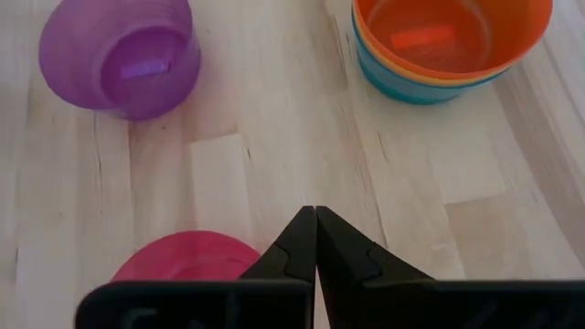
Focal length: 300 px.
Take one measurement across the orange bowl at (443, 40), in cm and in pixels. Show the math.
Physical size ≈ 10.1 cm
Opposite edges: (365, 42), (536, 42)
Apparent size = 536 - 365 = 171 px
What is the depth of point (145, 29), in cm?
26.6
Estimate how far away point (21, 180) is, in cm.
24.1
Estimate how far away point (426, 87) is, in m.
0.191
